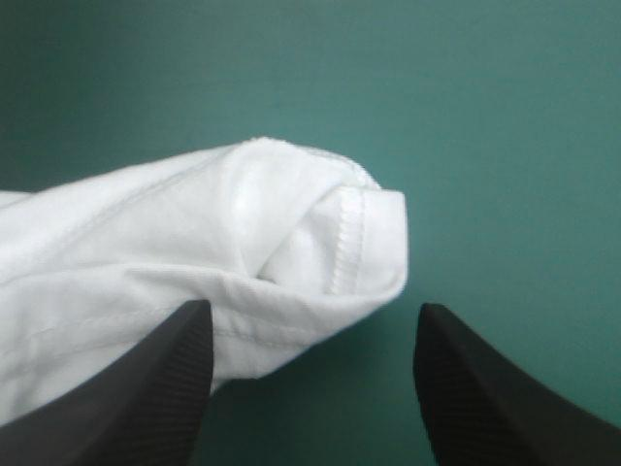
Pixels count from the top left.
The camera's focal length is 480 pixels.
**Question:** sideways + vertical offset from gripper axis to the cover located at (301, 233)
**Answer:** 0.004 m left and 0.021 m up

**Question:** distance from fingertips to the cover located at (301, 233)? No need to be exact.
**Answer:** 1 inch

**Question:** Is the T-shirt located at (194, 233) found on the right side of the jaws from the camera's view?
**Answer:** No

